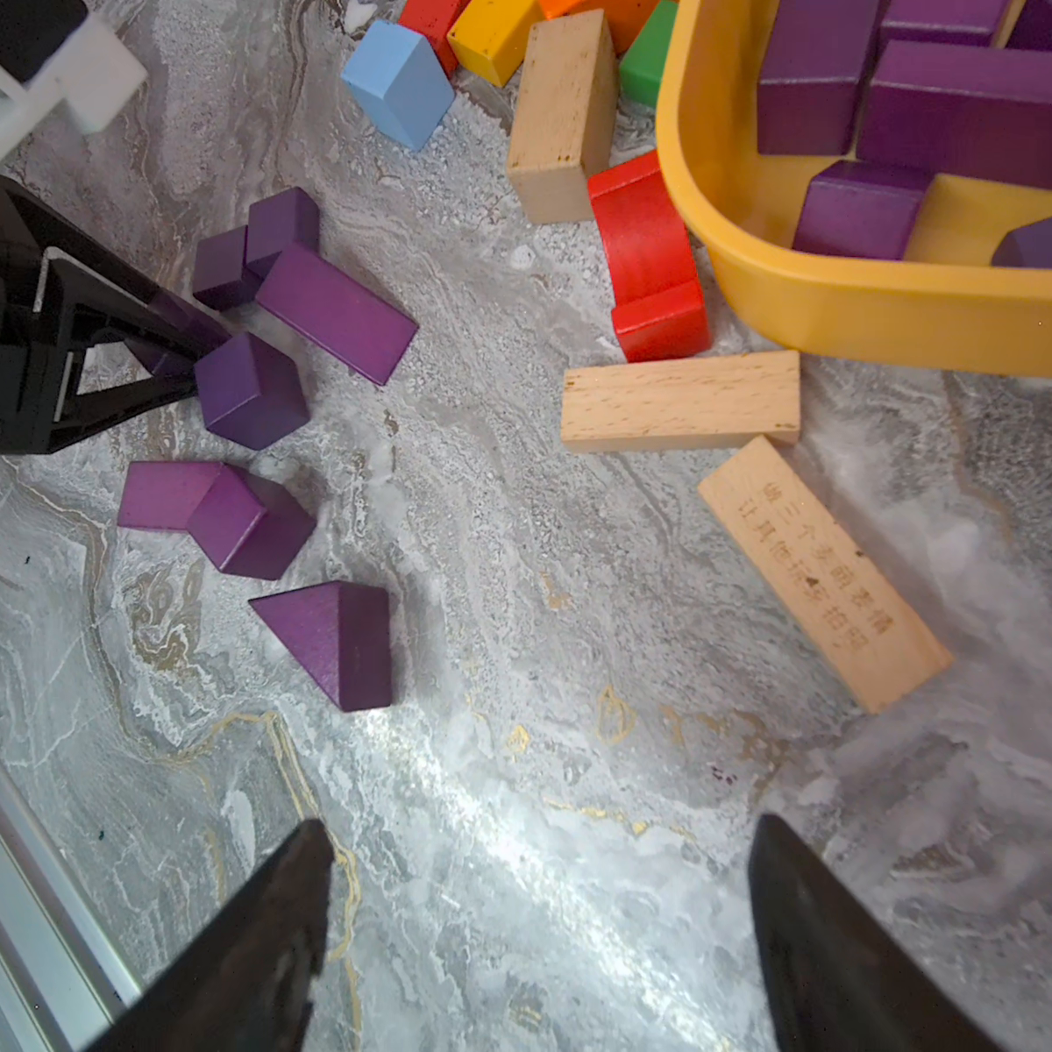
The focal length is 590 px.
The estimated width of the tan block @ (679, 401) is 2.7 cm.
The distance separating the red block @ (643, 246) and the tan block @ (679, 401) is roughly 5.6 cm.
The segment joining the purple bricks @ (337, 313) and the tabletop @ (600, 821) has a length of 20.7 cm.
